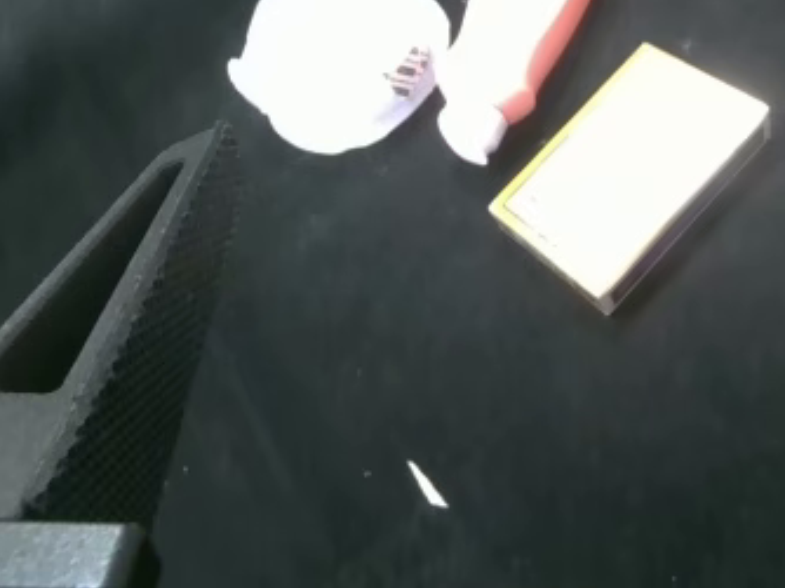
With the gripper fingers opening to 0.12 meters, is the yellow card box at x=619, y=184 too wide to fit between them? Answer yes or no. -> no
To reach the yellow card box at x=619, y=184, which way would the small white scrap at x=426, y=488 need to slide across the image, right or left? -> right
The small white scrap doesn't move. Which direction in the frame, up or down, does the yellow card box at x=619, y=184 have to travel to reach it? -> down
